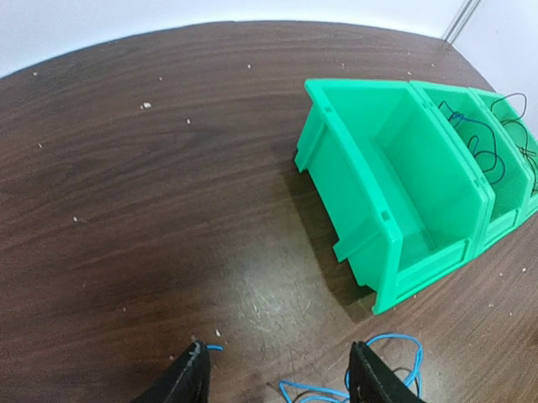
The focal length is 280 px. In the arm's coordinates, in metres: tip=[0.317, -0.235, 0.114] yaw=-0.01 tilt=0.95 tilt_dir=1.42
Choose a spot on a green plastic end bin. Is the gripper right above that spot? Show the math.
Green plastic end bin: at (408, 213)
Spot straight below the gripper: (249, 355)
Error right in the image ≈ 0.153 m
Error up in the image ≈ 0.129 m
Image right, in the arm's axes = (cos(yaw), sin(yaw)) = (cos(-0.01), sin(-0.01)) = (1.000, -0.010)
Image up, in the arm's axes = (-sin(yaw), cos(yaw)) = (0.010, 1.000)
Move = error right × image right + error up × image up = 0.153 × (1.000, -0.010) + 0.129 × (0.010, 1.000) = (0.154, 0.127) m
Target = tip + move = (0.317, -0.235) + (0.154, 0.127) = (0.471, -0.108) m
Distance to move = √(0.154² + 0.127²) = 0.200 m
Lined up (within 0.02 m)? 0.200 ≥ 0.02, so no
